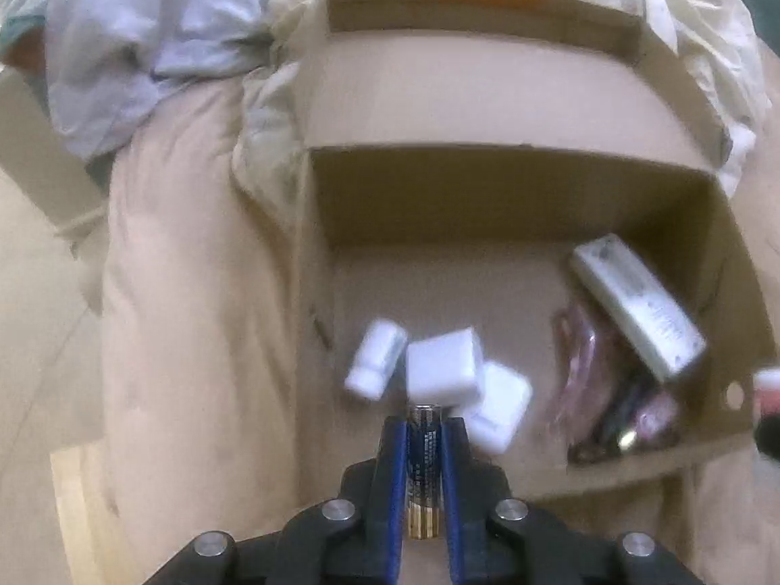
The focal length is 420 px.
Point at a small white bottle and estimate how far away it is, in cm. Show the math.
Location: (377, 358)
Edge pixels: (358, 396), (394, 322)
Span in the image = √((394 - 358)² + (396 - 322)²) = 82 px
Real span ≈ 5.1 cm
Depth = focal length × real span / span in the image = 420 × 5.1 / 82 = 26.1 cm
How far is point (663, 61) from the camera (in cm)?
27.1
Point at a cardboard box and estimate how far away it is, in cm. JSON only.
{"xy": [481, 129], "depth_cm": 22.6}
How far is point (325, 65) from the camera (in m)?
0.260
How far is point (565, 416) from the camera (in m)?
0.271
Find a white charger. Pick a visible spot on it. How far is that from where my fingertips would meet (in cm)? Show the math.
Where the fingertips would meet: pixel (422, 427), depth ≈ 13.1 cm
White charger: pixel (444, 367), depth ≈ 24.3 cm
Forward = object depth - fingertip depth = 24.3 - 13.1 = 11.2 cm
Right of the fingertips ≈ 1.3 cm
Down from the fingertips ≈ -0.7 cm
Straight-line distance = √(forward² + right² + down²) = √(11.2² + 1.3² + (-0.7)²) = 11.3 cm
